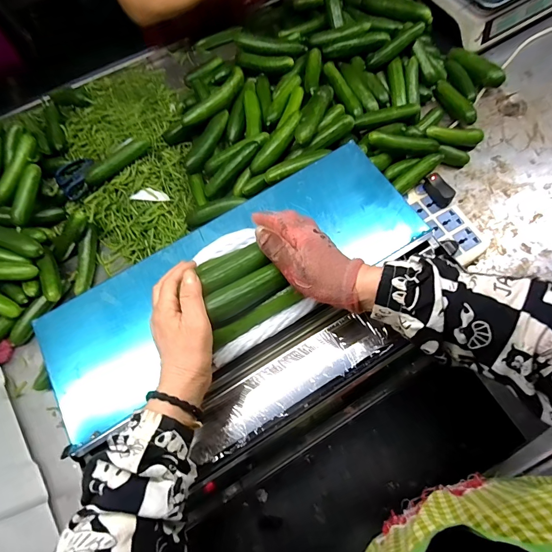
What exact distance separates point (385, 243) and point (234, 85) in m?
0.443

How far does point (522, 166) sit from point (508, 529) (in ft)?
2.070

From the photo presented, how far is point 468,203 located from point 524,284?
1.282 ft

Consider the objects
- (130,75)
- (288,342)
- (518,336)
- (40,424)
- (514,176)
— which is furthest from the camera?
(130,75)

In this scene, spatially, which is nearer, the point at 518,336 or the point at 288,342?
the point at 518,336

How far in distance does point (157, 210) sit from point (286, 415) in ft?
1.445

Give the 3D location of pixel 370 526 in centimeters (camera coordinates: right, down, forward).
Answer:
(10.5, 27.8, 38.2)

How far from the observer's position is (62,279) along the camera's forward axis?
2.039 ft

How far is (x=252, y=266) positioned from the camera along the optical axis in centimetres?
36.6

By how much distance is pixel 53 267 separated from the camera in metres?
0.605

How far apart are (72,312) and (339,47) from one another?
2.196 feet

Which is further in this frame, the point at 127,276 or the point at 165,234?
the point at 165,234

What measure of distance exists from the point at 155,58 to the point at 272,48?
12.42 inches

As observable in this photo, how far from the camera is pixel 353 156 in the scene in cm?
47.7

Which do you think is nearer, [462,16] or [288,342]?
[288,342]

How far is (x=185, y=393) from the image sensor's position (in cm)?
31.6

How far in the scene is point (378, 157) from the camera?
0.601 meters

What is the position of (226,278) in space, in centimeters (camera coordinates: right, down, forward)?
(-5.2, 0.2, 36.3)

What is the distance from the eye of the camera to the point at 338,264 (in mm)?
342

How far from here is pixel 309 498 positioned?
0.390m

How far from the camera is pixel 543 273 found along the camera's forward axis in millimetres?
565

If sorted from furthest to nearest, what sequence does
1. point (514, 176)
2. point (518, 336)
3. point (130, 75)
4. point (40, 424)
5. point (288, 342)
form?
point (130, 75) > point (514, 176) > point (40, 424) > point (288, 342) > point (518, 336)

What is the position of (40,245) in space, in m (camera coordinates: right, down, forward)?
(-0.405, -0.052, 0.595)
